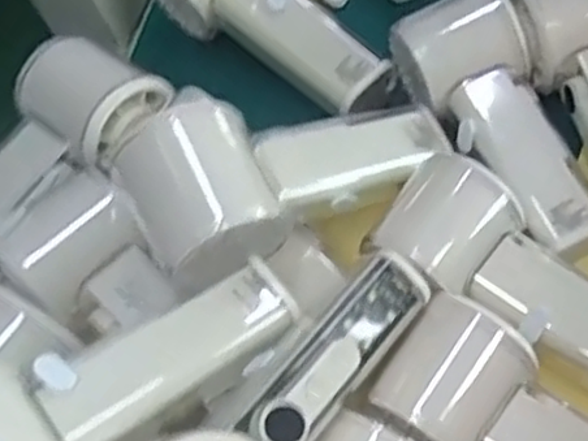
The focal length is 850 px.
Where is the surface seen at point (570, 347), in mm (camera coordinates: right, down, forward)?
(118, 54, 346)

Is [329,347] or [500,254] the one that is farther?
[500,254]

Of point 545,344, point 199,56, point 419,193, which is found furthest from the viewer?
point 199,56

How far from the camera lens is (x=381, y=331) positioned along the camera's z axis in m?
0.34

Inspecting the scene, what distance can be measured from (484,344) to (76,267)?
0.598ft

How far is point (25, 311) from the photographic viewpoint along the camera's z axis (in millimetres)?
376

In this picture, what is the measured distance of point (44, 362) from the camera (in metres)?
0.34

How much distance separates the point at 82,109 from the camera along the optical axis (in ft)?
1.47

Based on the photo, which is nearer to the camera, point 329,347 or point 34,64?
point 329,347

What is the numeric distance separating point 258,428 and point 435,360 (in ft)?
0.25

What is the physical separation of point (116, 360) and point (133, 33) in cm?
24.3

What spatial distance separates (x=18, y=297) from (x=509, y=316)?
21.1cm

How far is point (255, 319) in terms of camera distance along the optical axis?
353 millimetres

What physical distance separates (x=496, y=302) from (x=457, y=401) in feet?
0.19

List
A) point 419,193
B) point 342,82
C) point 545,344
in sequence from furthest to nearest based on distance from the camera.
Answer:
point 342,82, point 419,193, point 545,344

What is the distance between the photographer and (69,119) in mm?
447

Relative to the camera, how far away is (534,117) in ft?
1.34

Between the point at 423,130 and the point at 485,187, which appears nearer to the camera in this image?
the point at 485,187

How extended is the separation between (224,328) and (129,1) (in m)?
0.24

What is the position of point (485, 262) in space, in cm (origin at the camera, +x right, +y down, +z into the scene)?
(8.5, 1.8, 36.8)

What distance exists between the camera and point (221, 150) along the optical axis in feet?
1.20

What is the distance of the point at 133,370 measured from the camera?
1.118 ft

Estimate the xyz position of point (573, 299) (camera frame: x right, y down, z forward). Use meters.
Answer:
(0.120, 0.034, 0.352)
